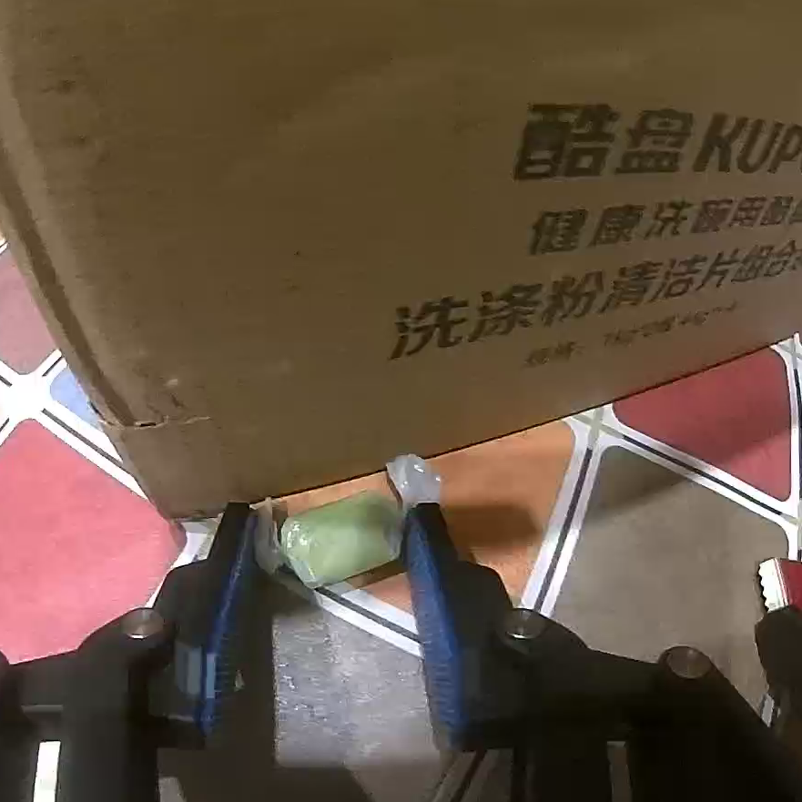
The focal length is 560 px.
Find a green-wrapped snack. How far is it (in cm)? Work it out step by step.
Location: (345, 538)
Edges: (284, 558), (401, 519)
Span in the image = √((401 - 284)² + (558 - 519)²) = 123 px
Real span ≈ 2.6 cm
Distance from the camera = focal length × real span / span in the image = 560 × 2.6 / 123 = 11.8 cm
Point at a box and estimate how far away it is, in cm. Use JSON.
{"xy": [385, 106], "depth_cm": 5.7}
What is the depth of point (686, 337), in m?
0.12
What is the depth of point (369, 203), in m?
0.07
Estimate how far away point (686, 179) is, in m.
0.08
